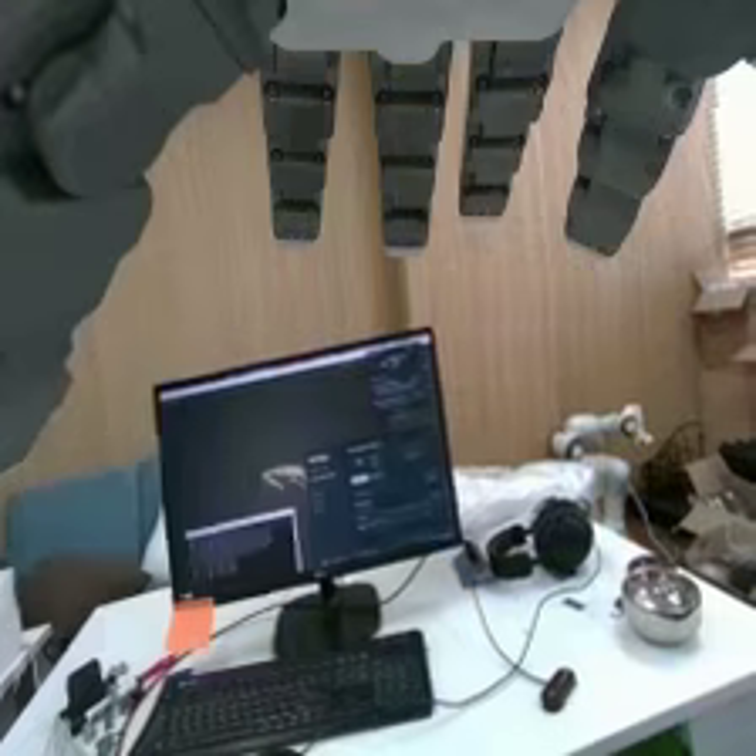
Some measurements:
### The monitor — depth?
Approximately 889 millimetres.

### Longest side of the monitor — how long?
Best guess, 545 millimetres.

